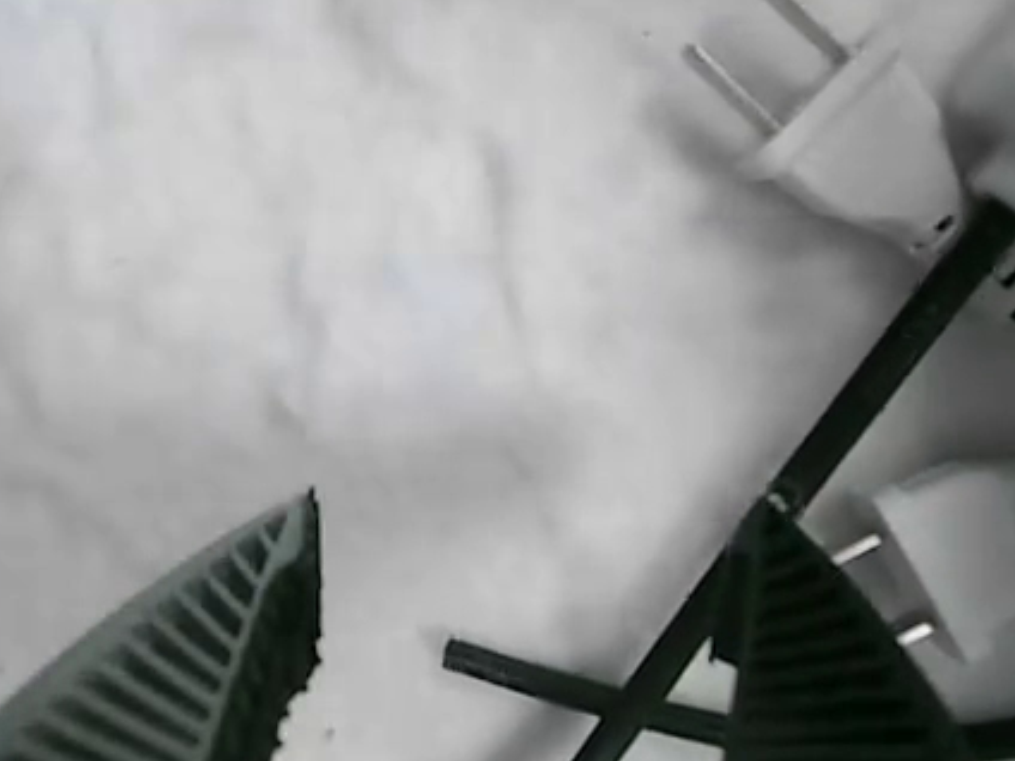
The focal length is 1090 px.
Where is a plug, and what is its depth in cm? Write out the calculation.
Position in the image: (865, 156)
Endpoints: (793, 194), (877, 32)
Size in pixels = √((877 - 793)² + (194 - 32)²) = 182 px
True size ≈ 2.0 cm
Distance from the camera = focal length · true size / size in pixels = 1090 · 2.0 / 182 = 12.0 cm
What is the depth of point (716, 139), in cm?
13.1
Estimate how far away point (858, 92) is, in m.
0.125
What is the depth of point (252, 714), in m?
0.100
